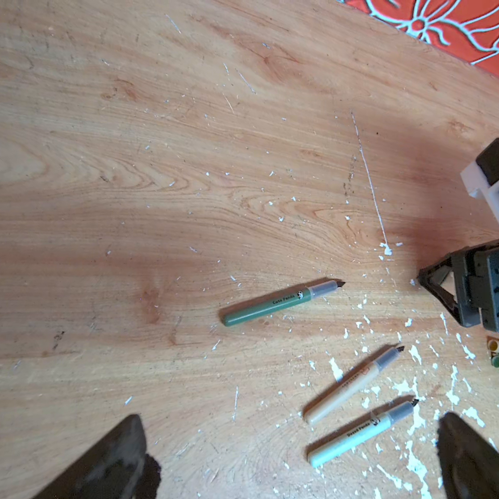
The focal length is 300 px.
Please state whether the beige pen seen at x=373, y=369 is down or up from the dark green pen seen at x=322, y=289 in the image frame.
down

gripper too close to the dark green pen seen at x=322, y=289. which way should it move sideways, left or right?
left

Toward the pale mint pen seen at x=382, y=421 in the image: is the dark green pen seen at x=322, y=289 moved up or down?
down

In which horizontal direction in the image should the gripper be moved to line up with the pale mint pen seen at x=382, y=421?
right

